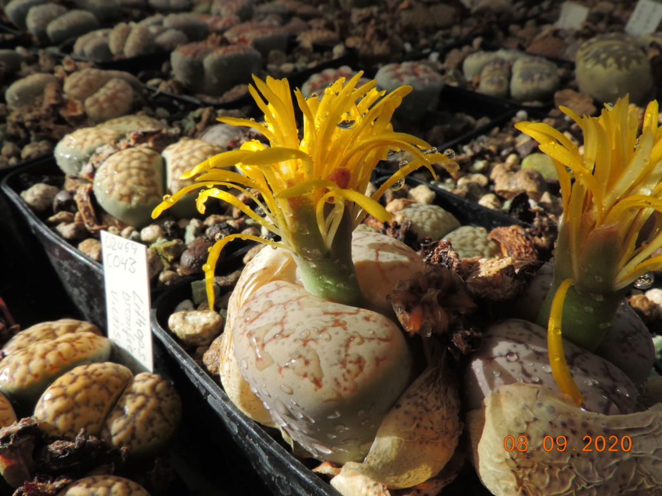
- What's the white plastic tag near (128, 301)'s width?
- A gripper closing on the white plastic tag near (128, 301) needs an opening of about 0.009 m.
- Grasp planning: width of the brown dried debris near (436, 307)?
- From the image, the width of the brown dried debris near (436, 307) is estimated at 0.014 m.
- In terms of depth, which comes first from the camera: the white plastic tag near (128, 301) or the brown dried debris near (436, 307)?
- Between the white plastic tag near (128, 301) and the brown dried debris near (436, 307), the lens is nearest to the brown dried debris.
- Before I go further, how long is the lithops plant near (329, 301)?
- Physically, the lithops plant near (329, 301) is about 0.054 m in length.
- How far away does the lithops plant near (329, 301) sit from the point where this was shot?
- The lithops plant near (329, 301) appears at a camera distance of 0.102 m.
